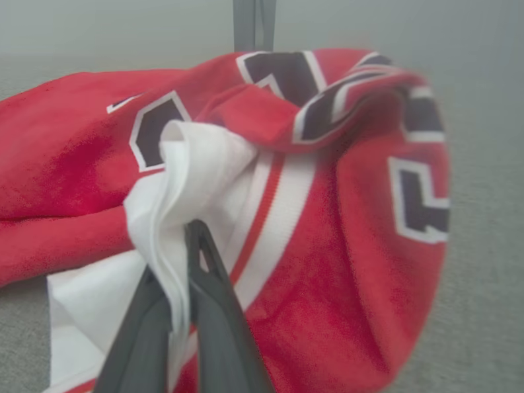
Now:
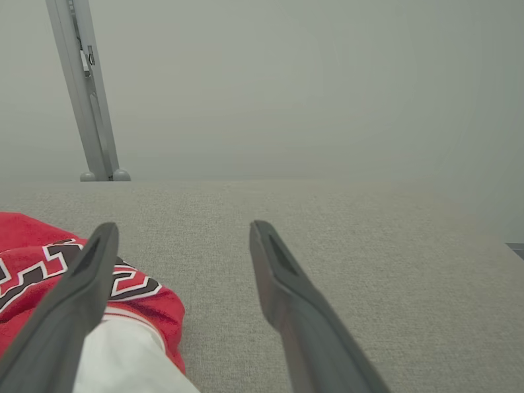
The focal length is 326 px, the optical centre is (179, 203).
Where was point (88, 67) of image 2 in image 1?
out of view
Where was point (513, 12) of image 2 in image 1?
out of view
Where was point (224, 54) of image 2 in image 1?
out of view
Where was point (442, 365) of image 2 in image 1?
out of view
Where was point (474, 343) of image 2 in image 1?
out of view
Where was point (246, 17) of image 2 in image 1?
out of view
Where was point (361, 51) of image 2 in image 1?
out of view
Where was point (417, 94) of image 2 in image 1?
out of view
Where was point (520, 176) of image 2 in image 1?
out of view
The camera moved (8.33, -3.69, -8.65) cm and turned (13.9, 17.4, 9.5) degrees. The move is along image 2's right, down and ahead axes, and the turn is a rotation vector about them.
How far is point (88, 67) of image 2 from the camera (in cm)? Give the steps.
In image 1: out of view, so can't triangulate
Depth by eye ≈ 63.0 cm
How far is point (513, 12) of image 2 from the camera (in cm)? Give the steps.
In image 1: out of view, so can't triangulate
Depth by eye ≈ 48.9 cm
